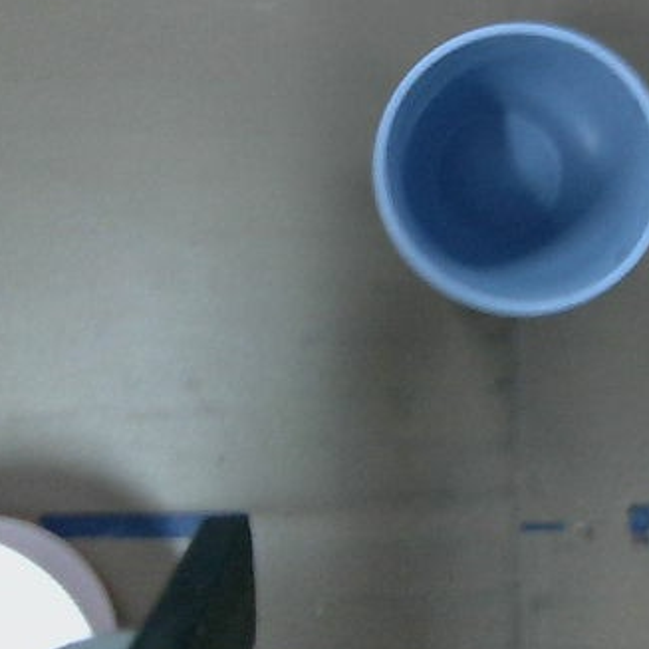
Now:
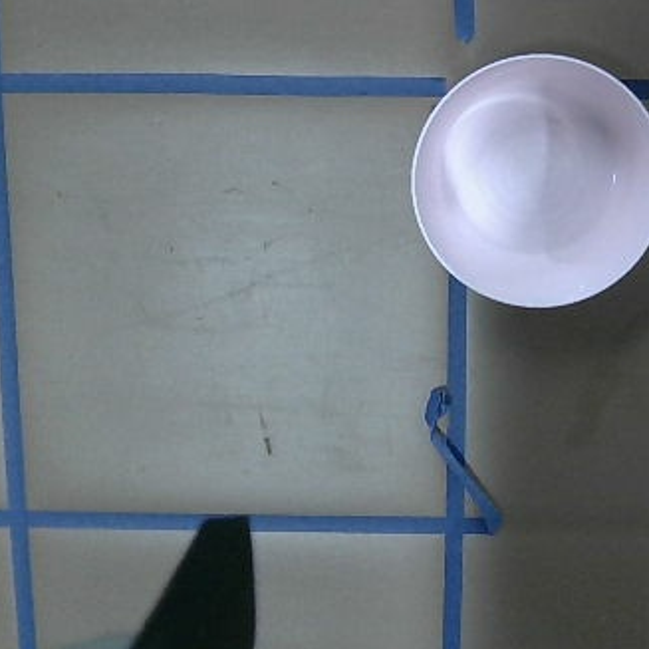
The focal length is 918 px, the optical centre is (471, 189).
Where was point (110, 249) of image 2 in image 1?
out of view
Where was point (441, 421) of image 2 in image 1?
out of view
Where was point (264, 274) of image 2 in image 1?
out of view
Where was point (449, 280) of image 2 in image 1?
out of view
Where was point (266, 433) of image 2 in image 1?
out of view
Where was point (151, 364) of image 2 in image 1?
out of view
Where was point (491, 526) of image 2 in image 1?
out of view
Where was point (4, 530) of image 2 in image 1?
out of view
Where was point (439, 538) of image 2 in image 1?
out of view
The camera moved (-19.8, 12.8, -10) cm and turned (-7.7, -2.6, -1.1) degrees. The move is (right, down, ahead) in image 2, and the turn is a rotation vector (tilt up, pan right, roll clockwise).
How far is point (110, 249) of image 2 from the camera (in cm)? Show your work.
Match in image 1: out of view, so can't triangulate
Depth by eye ≈ 47.9 cm
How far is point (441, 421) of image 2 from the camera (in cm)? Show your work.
Match in image 1: out of view, so can't triangulate
Depth by eye ≈ 49.3 cm
